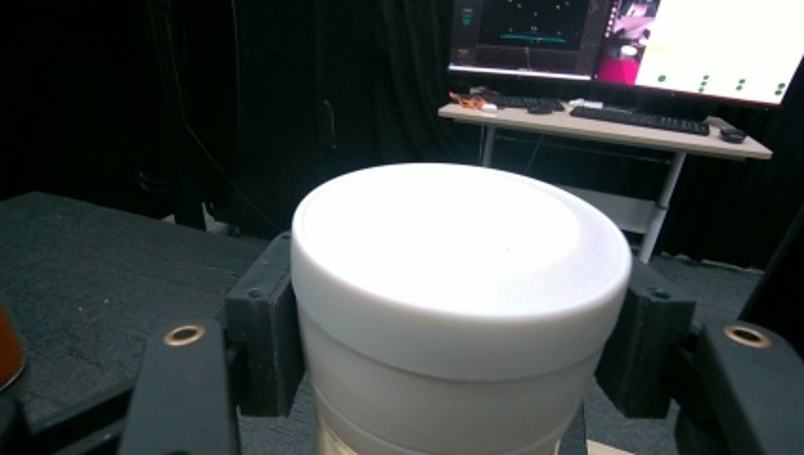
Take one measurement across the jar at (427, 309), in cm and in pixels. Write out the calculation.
Real span ≈ 5.2 cm
Endpoints: (298, 309), (621, 309)
Span in the image = 621 - 298 = 323 px
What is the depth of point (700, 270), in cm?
189.9
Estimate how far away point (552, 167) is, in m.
1.720
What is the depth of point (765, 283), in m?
1.004
